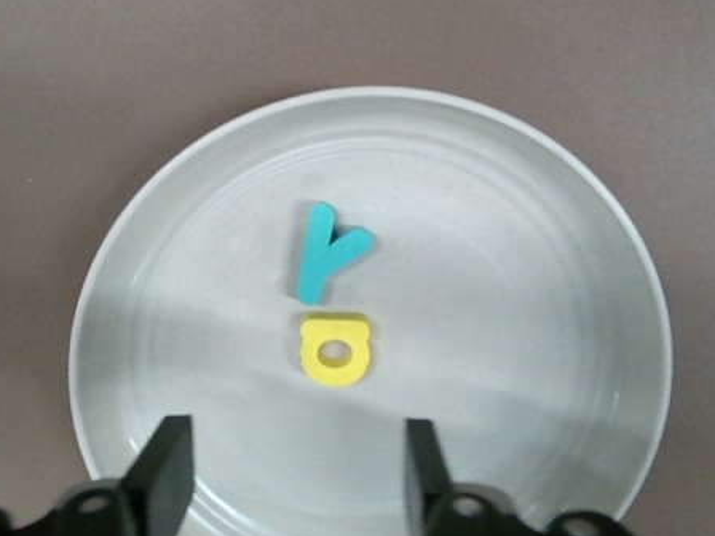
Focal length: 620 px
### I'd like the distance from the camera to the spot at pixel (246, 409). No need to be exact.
Approximately 9 inches.

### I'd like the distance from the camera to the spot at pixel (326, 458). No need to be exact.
Approximately 9 inches.

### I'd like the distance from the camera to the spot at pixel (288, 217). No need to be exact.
Approximately 8 inches.

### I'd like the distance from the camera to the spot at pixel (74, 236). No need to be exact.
Approximately 8 inches.

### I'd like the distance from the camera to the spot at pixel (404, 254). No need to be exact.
Approximately 9 inches.

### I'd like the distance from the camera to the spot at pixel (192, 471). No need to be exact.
Approximately 6 inches.

